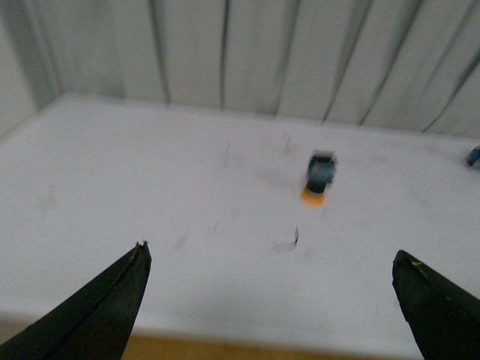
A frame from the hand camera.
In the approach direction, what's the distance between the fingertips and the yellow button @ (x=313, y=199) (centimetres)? 31 centimetres or so.
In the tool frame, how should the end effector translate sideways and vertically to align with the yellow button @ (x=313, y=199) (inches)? Go 4 inches to the right and 7 inches down.
